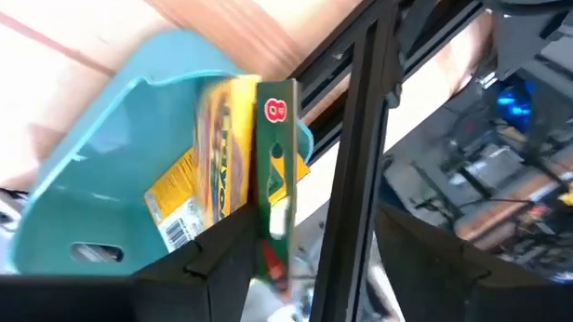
> Depth to the point at column 522, row 192, please. (in inches) Tell me briefly.
About 48 in.
> ok so the point at column 514, row 140 and the point at column 146, row 124, which one is further away from the camera in this shot
Tell me briefly.
It would be the point at column 514, row 140.
> The point at column 472, row 128 — depth? (in inches) Tell me briefly.
Roughly 85 in from the viewpoint.
> How far does the point at column 376, row 100 lie from the point of view of this shot? (in inches) Tell me briefly.
Estimated at 7 in.
> For this image, determine the depth of the point at column 109, row 38. (in inches) Tell me briefly.
Its depth is about 6 in.
> the camera and the point at column 476, row 268 less than 4.9 in apart?
Yes
